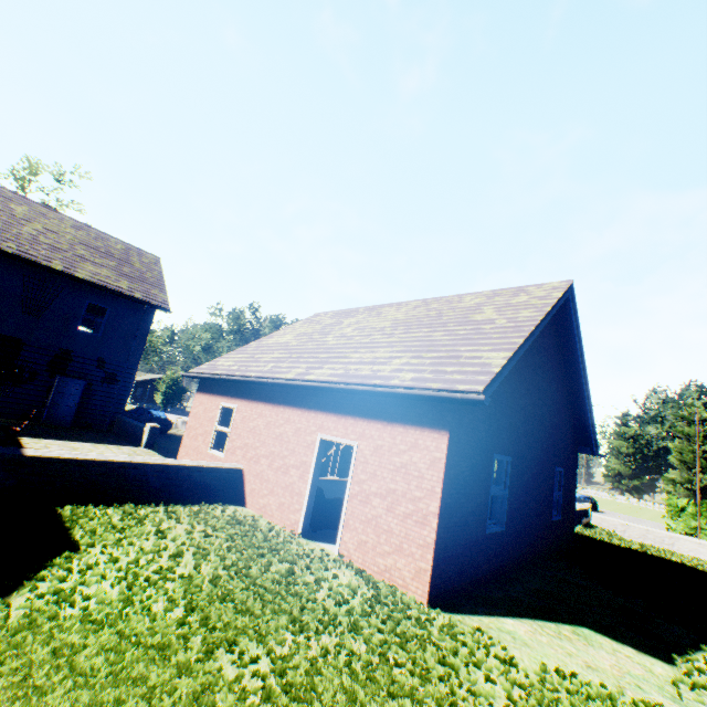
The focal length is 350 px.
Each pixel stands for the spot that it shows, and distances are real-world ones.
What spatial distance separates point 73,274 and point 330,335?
44.9 feet

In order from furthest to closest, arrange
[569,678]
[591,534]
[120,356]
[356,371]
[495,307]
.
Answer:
[120,356] > [591,534] > [495,307] > [356,371] > [569,678]

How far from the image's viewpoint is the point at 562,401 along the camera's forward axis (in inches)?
462

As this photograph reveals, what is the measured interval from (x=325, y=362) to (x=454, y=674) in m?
6.74

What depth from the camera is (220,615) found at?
407 centimetres

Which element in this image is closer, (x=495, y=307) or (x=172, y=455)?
(x=495, y=307)

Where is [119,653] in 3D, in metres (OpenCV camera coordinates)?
(-2.13, 2.73, 3.22)

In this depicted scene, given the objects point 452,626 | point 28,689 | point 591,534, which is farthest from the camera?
point 591,534

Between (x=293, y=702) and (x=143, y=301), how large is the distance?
19915mm

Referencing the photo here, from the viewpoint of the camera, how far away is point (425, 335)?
929cm

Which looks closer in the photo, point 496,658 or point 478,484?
point 496,658

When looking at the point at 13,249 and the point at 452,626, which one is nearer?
the point at 452,626

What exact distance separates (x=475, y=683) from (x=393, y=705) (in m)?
1.16

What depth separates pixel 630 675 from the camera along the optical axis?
459 cm

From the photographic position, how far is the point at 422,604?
544 cm

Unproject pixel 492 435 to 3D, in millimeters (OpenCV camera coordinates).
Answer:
(2923, 1735, 7453)

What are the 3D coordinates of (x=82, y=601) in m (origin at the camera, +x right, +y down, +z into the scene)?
(-2.98, 2.73, 3.89)

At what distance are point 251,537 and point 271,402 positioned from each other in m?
3.71

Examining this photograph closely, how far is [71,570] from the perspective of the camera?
4445 millimetres

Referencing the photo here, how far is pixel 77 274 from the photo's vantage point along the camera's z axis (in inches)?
672

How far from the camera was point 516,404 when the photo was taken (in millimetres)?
8531

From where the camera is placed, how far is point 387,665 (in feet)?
12.4

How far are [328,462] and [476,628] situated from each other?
43.4 feet
